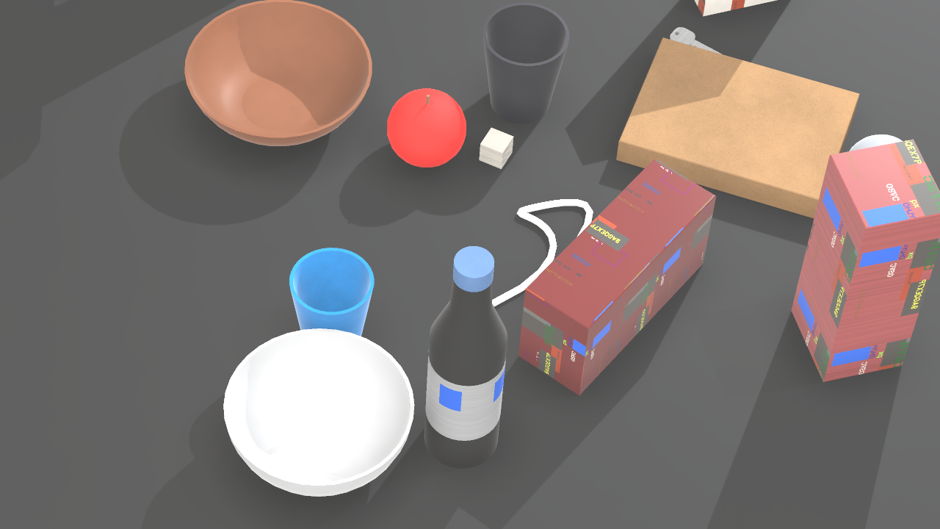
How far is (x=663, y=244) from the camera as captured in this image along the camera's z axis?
1.98m

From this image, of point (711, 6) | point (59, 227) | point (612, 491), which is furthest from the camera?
point (711, 6)

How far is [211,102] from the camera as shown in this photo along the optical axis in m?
2.15

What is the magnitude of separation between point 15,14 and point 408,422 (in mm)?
610

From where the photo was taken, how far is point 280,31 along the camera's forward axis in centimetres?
220.1

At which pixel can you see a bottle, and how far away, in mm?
(465, 366), 1840 mm

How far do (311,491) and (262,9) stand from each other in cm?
51.8

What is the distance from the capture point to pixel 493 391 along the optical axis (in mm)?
1880

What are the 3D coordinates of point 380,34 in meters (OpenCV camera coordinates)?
(-0.082, -0.213, 2.240)

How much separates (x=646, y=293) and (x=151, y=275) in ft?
1.38

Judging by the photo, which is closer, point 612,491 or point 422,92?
point 612,491

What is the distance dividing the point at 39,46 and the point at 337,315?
18.04 inches

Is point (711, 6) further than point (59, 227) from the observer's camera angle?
Yes

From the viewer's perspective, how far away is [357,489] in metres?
1.93

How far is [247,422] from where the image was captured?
6.367 feet

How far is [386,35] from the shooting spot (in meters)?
2.24

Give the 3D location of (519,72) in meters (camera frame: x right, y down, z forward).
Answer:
(0.043, -0.167, 2.112)

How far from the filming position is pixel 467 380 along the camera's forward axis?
185.4cm

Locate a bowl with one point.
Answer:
[319,411]
